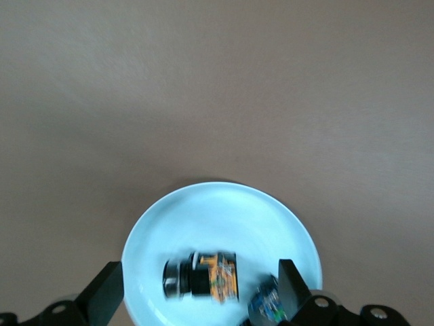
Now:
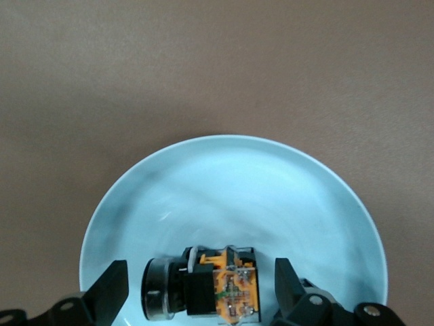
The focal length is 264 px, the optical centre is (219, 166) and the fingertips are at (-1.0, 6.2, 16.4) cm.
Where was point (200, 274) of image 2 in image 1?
[200, 269]
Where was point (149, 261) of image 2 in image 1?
[167, 261]
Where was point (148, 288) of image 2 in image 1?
[167, 278]
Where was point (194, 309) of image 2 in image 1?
[196, 291]
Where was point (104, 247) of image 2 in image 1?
[137, 251]
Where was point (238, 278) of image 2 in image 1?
[224, 273]
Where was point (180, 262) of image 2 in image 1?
[187, 262]
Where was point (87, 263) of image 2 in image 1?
[127, 258]
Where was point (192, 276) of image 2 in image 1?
[195, 271]
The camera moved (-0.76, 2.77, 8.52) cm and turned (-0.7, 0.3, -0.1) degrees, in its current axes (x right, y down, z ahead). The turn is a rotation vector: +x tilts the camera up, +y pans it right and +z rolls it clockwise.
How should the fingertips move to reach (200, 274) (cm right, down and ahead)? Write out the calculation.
Same point in image 1: (200, 269)
Lens distortion: small
Corrected for the turn = (200, 269) rotated by (0.7, -0.3, 0.1) degrees = (199, 265)
Shift in y = 265 − 274 = -9 px, too small to triangulate
Estimated depth ≈ 14.7 cm
Right of the camera = (x − centre x) × depth / focal length = (200 − 219) × 14.7 / 264 = -1.1 cm
Down from the camera = (y − centre y) × depth / focal length = (274 − 166) × 14.7 / 264 = 6.0 cm
Offset = (right, down, depth) − fingertips = (-1.1, 6.0, 14.7) − (-1.0, 6.2, 16.4) = (-0.1, -0.2, -1.7) cm
Would closing now pinch that exact spot? yes
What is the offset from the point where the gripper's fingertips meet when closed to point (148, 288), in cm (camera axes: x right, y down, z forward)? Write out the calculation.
Same point in image 1: (167, 278)
Lens distortion: small
Corrected for the turn = (167, 278) rotated by (0.7, -0.3, 0.1) degrees = (166, 274)
Shift in x = 166 − 148 = 18 px
Pixels from centre = 166 − 219 = -53 px
Depth = (focal length × move right − pixels from centre × move ahead) / shift = (264 × (-0.76) − (-53) × 8.52) / 18 = (-200.64 − (-451.56)) / 18 = 250.92 / 18 = 13.9 cm
Right of the camera = (x − centre x) × depth / focal length = (148 − 219) × 13.9 / 264 = -3.7 cm
Down from the camera = (y − centre y) × depth / focal length = (288 − 166) × 13.9 / 264 = 6.4 cm
Offset = (right, down, depth) − fingertips = (-3.7, 6.4, 13.9) − (-1.0, 6.2, 16.4) = (-2.7, 0.2, -2.5) cm
Would closing now pinch that exact spot? maybe
